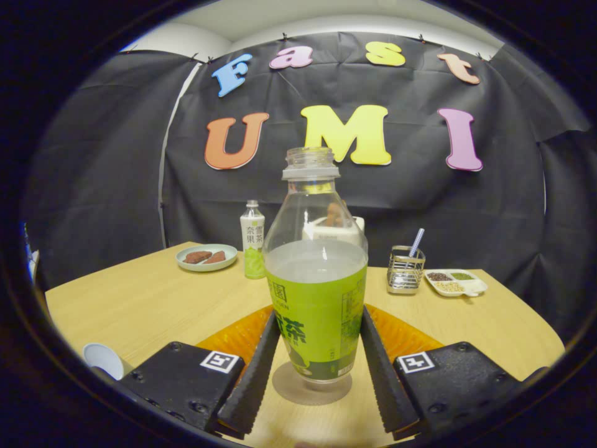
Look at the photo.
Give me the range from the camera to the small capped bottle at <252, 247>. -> About 48.9 cm
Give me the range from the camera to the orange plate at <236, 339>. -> About 9.3 cm
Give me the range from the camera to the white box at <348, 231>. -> About 10.5 cm
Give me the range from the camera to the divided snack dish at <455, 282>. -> About 37.3 cm
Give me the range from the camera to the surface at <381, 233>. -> About 63.3 cm
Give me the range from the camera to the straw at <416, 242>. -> About 44.0 cm
